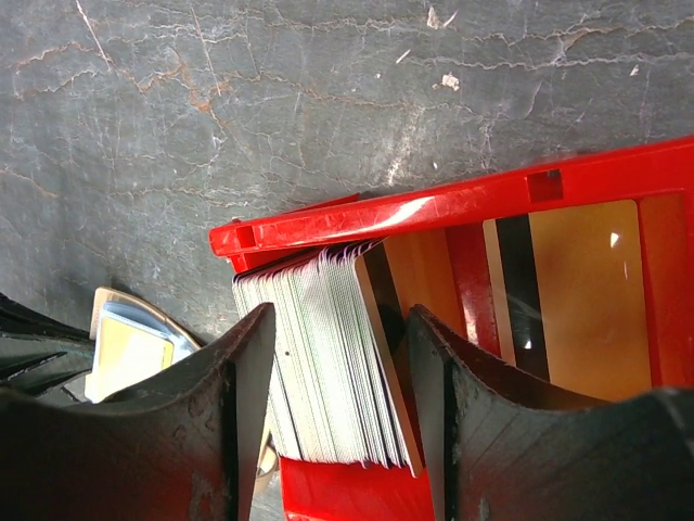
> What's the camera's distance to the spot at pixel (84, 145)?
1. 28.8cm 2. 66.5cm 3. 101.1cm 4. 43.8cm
1. 28.8cm
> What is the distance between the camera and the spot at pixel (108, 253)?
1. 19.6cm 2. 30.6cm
2. 30.6cm
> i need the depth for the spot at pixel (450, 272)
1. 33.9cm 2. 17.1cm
2. 17.1cm
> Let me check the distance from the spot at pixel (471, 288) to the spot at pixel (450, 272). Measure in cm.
1.0cm
